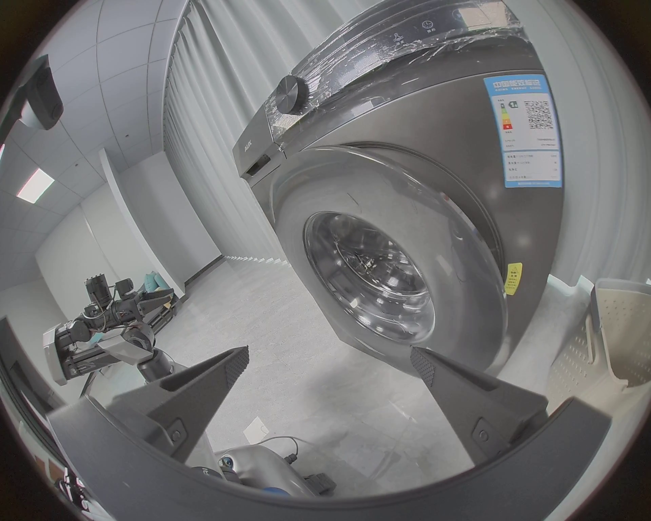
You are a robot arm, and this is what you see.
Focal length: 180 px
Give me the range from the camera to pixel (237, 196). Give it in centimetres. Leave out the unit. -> 161.1
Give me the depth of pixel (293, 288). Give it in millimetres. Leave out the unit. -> 1362
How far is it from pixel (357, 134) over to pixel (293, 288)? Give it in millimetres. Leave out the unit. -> 1263
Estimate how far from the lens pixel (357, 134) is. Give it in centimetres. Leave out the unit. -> 19.4
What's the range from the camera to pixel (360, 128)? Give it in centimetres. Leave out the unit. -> 18.5
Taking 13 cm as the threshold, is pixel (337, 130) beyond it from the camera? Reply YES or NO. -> YES
